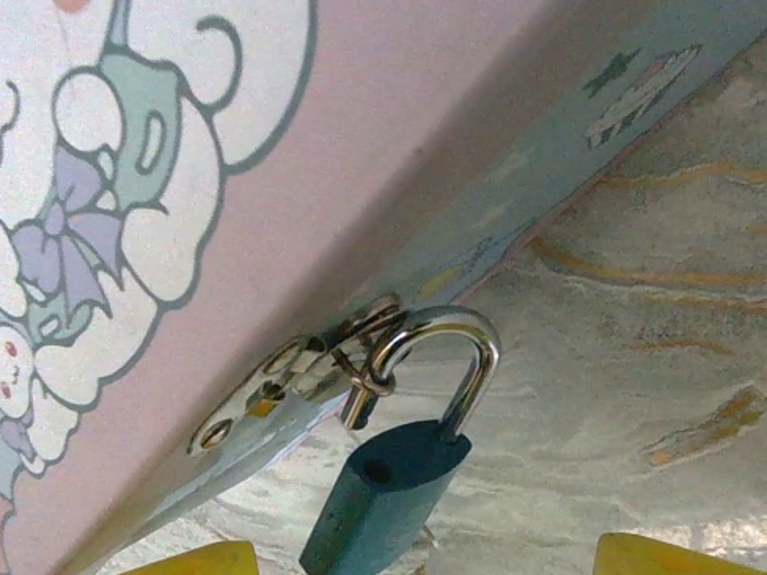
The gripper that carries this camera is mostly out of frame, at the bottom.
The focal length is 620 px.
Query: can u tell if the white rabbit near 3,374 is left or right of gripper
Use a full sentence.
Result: Relative to the end effector, the white rabbit near 3,374 falls on the left.
